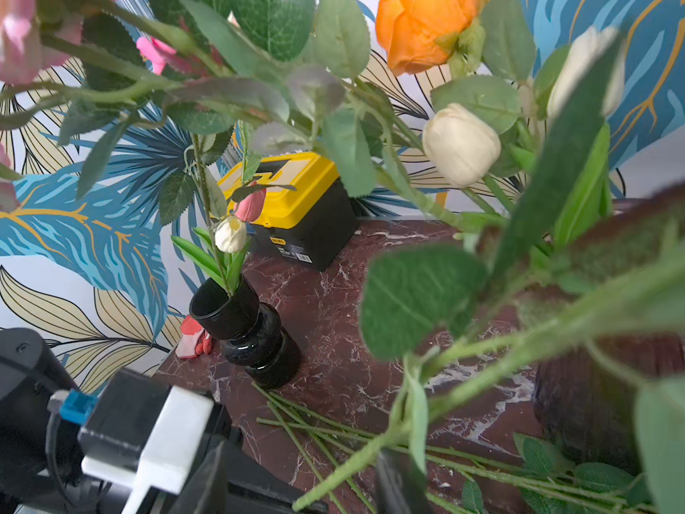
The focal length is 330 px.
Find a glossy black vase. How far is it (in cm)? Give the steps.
Location: (241, 321)
Edges: (207, 280), (288, 381)
Apparent span = sqrt((288 - 207)**2 + (381 - 280)**2) = 129 px
Real span ~ 20.0 cm
Depth = focal length * real span / apparent span = 330 * 20.0 / 129 = 51.2 cm
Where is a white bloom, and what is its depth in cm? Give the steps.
Location: (461, 142)
Edges: (433, 117), (487, 171)
Apparent span = sqrt((487 - 433)**2 + (171 - 117)**2) = 76 px
Real span ~ 4.3 cm
Depth = focal length * real span / apparent span = 330 * 4.3 / 76 = 18.7 cm
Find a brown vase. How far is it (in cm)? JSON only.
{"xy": [582, 417], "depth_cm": 29.3}
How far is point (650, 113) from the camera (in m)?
0.393
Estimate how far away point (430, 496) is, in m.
0.331
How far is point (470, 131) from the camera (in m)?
0.190
